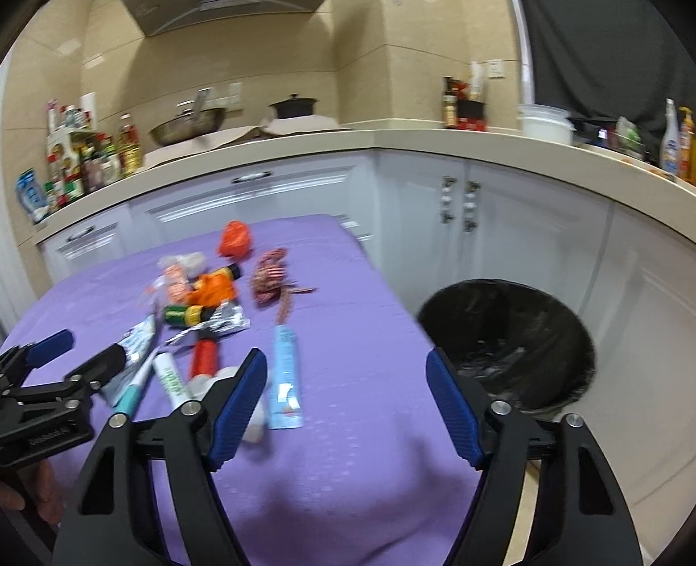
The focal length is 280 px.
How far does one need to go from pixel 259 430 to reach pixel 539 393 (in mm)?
403

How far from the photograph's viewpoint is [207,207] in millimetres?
715

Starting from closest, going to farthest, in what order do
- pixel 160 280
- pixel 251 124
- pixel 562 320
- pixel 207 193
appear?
1. pixel 160 280
2. pixel 562 320
3. pixel 207 193
4. pixel 251 124

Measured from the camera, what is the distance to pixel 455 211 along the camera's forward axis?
0.620 m

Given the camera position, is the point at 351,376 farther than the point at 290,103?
No

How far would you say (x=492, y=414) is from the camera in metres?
0.068

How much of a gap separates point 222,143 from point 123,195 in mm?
338

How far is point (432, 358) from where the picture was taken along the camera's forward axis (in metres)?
0.105

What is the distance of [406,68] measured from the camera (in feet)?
2.614

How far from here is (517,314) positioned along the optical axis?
0.417 meters

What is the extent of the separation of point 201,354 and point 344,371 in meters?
0.117

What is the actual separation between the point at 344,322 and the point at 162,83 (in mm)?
1416

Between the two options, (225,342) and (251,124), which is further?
(251,124)

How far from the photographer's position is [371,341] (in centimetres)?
23.0

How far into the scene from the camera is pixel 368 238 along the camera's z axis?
1.005 meters

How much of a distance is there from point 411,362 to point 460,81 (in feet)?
3.623

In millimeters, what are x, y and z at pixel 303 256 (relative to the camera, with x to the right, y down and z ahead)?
(-61, -36, 378)

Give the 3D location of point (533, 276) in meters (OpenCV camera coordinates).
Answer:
(0.372, -0.012, 0.460)

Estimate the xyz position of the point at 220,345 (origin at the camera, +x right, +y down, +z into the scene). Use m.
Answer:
(-0.119, 0.058, 0.233)

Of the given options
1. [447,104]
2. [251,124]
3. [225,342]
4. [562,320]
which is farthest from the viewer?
[251,124]

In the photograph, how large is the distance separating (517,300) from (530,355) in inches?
3.94

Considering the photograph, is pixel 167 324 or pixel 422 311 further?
pixel 422 311

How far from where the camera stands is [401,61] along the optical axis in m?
0.776
